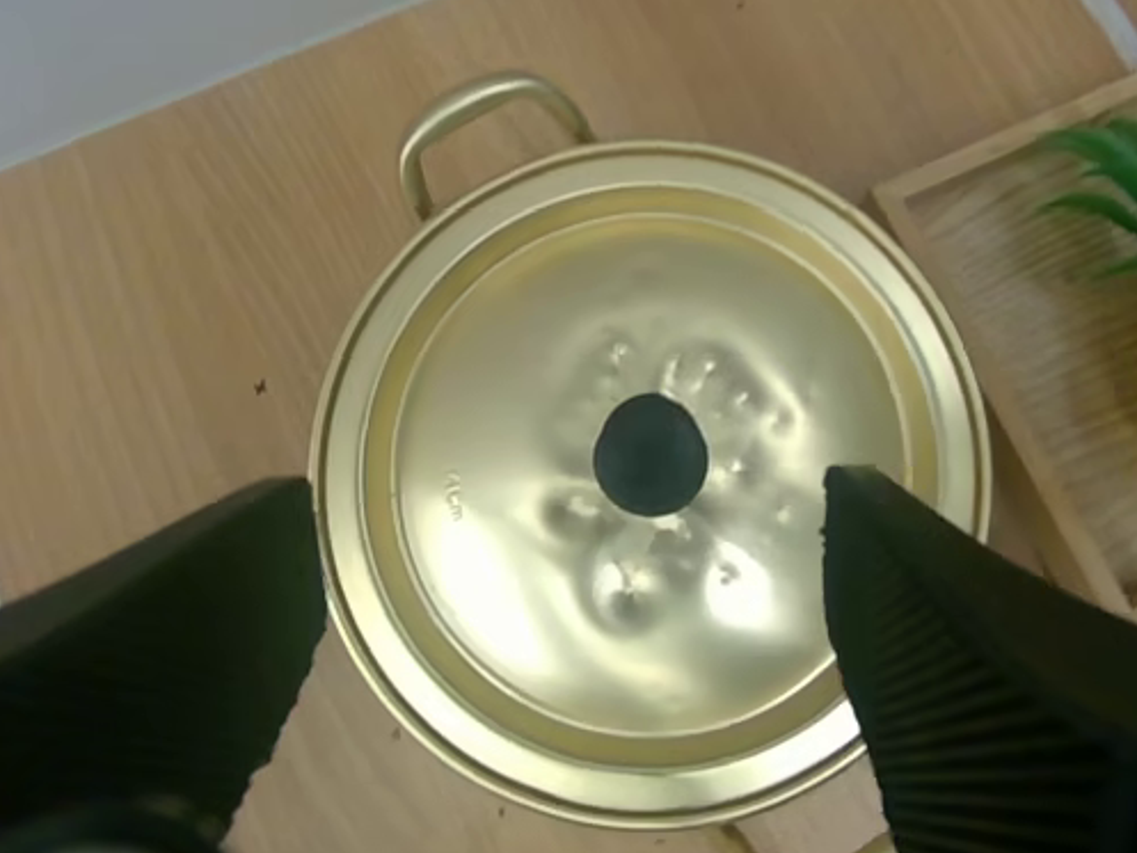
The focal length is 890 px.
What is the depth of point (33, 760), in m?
0.07
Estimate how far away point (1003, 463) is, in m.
0.29
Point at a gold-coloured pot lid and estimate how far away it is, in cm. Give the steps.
Position in the image: (598, 389)
Endpoints: (471, 773), (807, 180)
Apparent size = √((807 - 471)² + (773 - 180)²) = 682 px
True size ≈ 17.0 cm
Depth = focal length × true size / apparent size = 890 × 17.0 / 682 = 22.2 cm
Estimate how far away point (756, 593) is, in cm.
21.7
